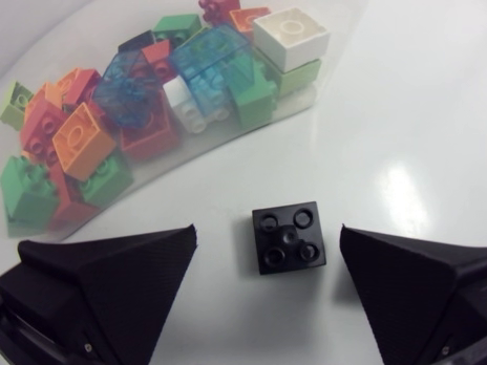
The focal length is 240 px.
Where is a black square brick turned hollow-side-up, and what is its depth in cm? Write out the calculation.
Location: (288, 227)
Edges: (256, 242), (322, 233)
Apparent size = sqrt((322 - 256)^2 + (242 - 233)^2) = 67 px
True size ≈ 3.1 cm
Distance from the camera = focal length * true size / apparent size = 240 * 3.1 / 67 = 11.1 cm
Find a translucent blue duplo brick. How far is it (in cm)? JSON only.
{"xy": [219, 46], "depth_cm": 7.0}
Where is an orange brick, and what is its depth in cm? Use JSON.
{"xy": [84, 143], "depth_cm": 7.1}
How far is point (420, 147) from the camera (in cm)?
13.9
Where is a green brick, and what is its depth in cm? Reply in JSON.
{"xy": [110, 179], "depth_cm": 10.3}
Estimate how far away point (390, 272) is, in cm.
6.3
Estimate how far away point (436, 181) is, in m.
0.131
